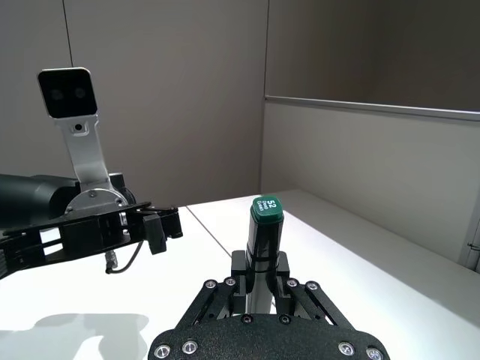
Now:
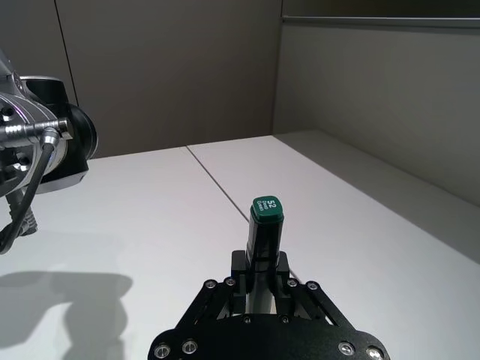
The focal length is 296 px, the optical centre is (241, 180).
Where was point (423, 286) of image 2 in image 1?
[383, 315]
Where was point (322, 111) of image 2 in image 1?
[302, 173]
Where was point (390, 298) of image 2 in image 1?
[356, 325]
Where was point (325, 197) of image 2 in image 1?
[305, 247]
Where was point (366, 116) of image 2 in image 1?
[337, 177]
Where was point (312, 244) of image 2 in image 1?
hidden
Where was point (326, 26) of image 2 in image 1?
[300, 106]
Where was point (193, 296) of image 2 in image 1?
hidden
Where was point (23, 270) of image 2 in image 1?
[59, 312]
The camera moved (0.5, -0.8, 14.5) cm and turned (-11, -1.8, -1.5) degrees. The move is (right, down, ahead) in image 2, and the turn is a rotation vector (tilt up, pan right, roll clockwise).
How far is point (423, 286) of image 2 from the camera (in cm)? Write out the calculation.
Match in image 1: (383, 315)
Lens distortion: small
Without the rotation = (383, 315) rotated by (11, 1.8, 1.5) degrees = (382, 256)
Disparity in x = 382 − 423 = -41 px
Pixels from centre = 382 − 241 = 141 px
Depth = (focal length × move right − pixels from centre × move ahead) ÷ disparity = (296 × 0.5 − 141 × 14.5) ÷ (-41) = (148 − 2044.5) ÷ (-41) = -1896.5 ÷ (-41) = 46.3 cm
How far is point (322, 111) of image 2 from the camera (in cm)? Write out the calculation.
Match in image 1: (302, 173)
Lens distortion: small
Without the rotation = (302, 173) rotated by (11, 1.8, 1.5) degrees = (314, 117)
Disparity in x = 314 − 322 = -8 px, too small to triangulate
Depth by eye ≈ 108.5 cm
